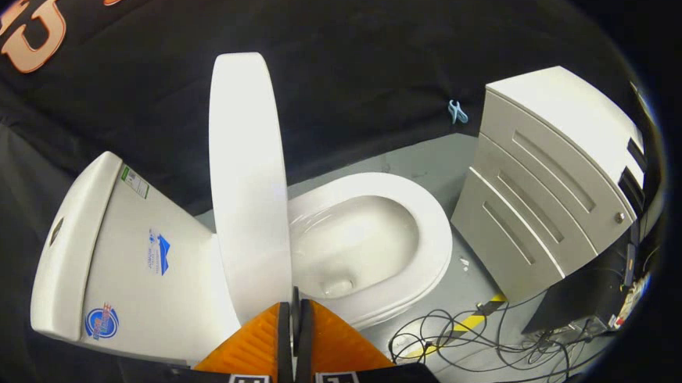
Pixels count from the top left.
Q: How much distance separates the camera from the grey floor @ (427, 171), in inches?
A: 41.4 in.
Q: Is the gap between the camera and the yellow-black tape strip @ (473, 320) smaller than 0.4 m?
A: No.
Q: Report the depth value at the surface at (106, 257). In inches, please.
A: 8.5 in.
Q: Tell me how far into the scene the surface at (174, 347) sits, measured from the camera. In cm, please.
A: 24.0 cm.
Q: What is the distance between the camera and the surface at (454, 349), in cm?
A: 59.6 cm.
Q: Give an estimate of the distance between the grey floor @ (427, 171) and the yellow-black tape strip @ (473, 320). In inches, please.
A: 27.3 in.
